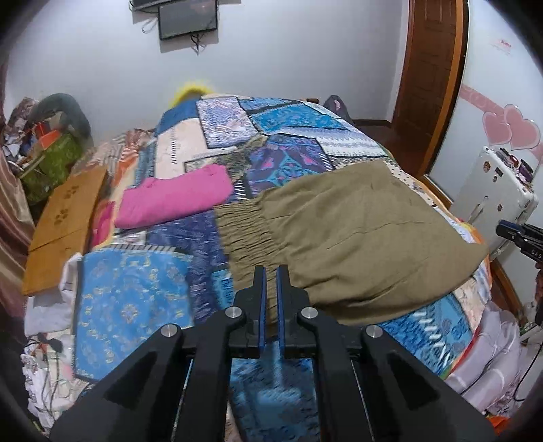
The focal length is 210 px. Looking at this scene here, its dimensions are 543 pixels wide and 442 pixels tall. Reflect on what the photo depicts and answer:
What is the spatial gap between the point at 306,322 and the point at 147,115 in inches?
66.94

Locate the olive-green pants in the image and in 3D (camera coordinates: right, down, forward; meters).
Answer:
[356, 238], at (0.069, 0.016, 0.161)

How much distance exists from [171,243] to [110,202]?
32.4 cm

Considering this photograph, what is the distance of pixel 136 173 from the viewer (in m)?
0.529

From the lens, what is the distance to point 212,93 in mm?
1320

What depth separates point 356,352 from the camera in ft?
0.202

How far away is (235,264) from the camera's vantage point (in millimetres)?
185

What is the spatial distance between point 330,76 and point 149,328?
6.718ft

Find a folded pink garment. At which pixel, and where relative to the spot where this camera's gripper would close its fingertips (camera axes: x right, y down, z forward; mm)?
(176, 197), offset (-188, -77, 249)

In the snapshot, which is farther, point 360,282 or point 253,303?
point 360,282

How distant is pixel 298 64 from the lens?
135.3 centimetres

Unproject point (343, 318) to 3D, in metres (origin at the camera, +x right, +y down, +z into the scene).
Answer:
(0.055, 0.076, 0.141)

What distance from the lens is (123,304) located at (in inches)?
8.25

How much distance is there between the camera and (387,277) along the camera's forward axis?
141 millimetres

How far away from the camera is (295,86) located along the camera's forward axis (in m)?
1.504

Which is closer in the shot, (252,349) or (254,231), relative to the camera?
(252,349)

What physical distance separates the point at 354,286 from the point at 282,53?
5.711 feet

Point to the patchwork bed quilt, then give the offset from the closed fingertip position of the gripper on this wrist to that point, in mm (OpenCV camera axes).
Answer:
(136,299), offset (-181, 72, 88)

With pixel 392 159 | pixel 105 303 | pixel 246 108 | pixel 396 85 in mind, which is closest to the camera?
pixel 105 303

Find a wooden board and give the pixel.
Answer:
(64,224)

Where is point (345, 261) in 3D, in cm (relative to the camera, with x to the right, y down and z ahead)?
(5.6, 3.2, 14.9)
